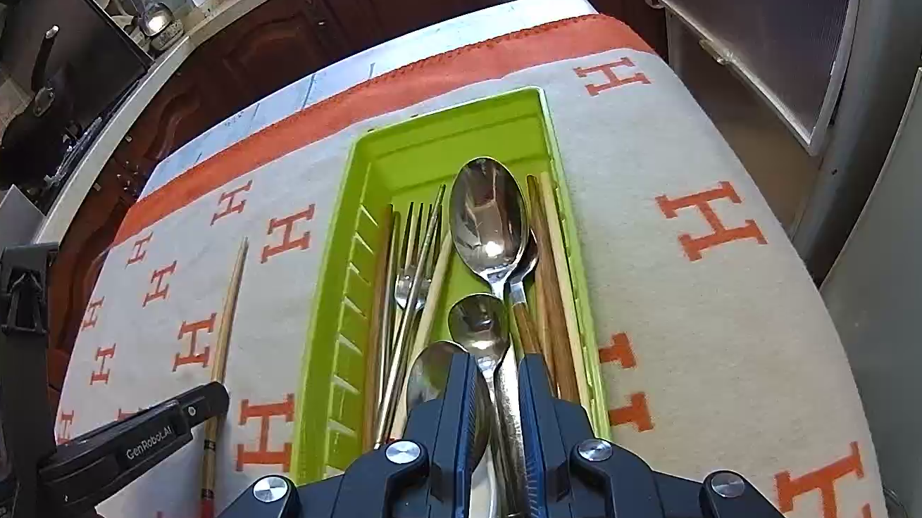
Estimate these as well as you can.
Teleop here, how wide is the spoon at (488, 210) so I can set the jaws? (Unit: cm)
~3.7 cm

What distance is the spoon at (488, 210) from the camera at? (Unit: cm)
~21.0 cm

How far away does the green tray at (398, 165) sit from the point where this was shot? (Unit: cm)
~26.3 cm

